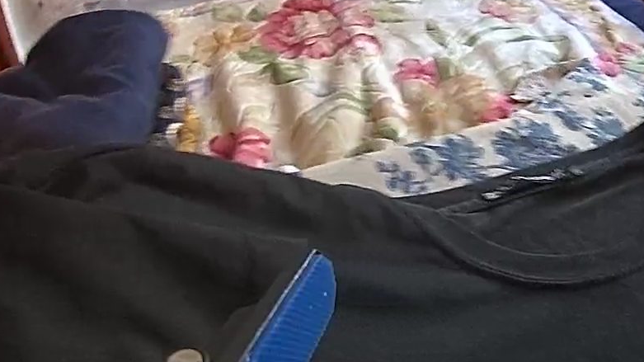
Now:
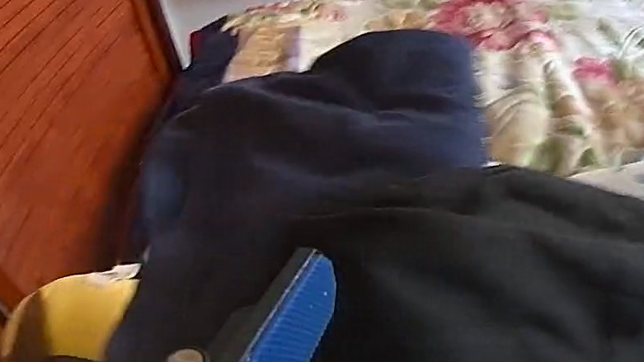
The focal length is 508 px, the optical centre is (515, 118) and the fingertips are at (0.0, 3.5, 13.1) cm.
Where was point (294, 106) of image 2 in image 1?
out of view
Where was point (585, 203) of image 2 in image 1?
[252, 189]
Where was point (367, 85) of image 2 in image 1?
[57, 73]
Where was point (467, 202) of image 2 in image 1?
[65, 184]
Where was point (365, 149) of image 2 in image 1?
[23, 136]
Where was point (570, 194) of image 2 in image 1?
[228, 177]
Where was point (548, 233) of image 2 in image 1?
[169, 220]
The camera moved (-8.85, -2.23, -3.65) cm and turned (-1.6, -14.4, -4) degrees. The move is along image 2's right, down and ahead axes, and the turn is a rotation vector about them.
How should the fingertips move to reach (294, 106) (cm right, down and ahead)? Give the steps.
Same point in image 1: out of view, so can't triangulate
Depth: about 22.7 cm
Right of the camera: about -10.6 cm
Down from the camera: about -0.6 cm
From the fingertips = (right, down, depth) - fingertips = (-10.6, -0.6, 22.7) - (0.0, 3.5, 13.1) = (-10.6, -4.1, 9.6) cm
Would closing now pinch that exact spot? no
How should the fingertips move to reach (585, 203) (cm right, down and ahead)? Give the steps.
Same point in image 1: (252, 189)
Lens distortion: too large to triangulate
Depth: about 22.7 cm
Right of the camera = (x - centre x) * depth / focal length = (585 - 515) * 22.7 / 508 = 3.1 cm
Down from the camera = (y - centre y) * depth / focal length = (203 - 118) * 22.7 / 508 = 3.8 cm
From the fingertips = (right, down, depth) - fingertips = (3.1, 3.8, 22.7) - (0.0, 3.5, 13.1) = (3.1, 0.3, 9.6) cm
Would closing now pinch that exact spot? no
